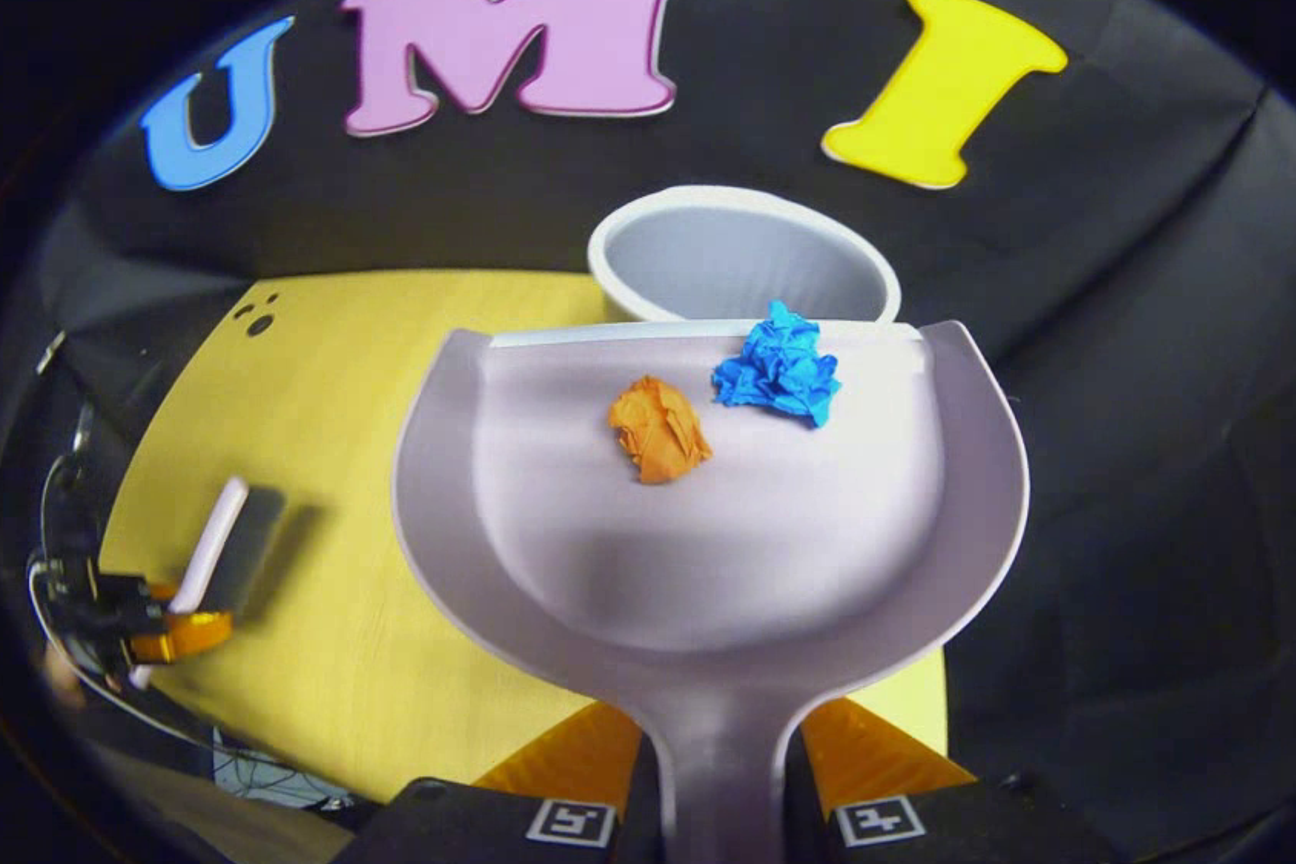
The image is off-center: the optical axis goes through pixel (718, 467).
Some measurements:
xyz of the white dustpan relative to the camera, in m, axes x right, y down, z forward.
(-0.001, 0.032, 0.167)
